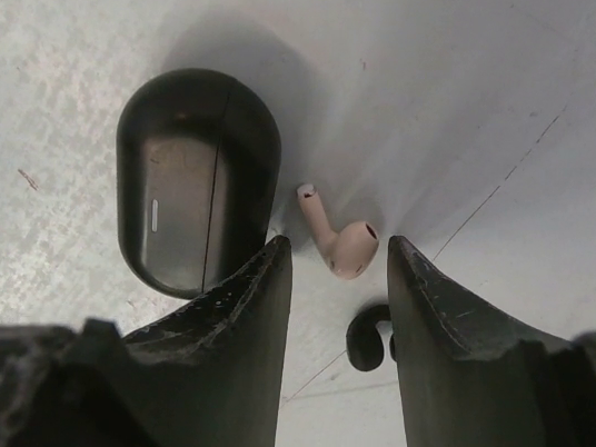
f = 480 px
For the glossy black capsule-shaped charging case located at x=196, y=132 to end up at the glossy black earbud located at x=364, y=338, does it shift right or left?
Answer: right
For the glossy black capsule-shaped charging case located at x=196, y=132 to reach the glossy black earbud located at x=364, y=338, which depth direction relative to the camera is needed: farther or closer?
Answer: farther
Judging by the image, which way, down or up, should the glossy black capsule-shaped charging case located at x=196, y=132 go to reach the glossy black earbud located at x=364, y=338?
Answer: down
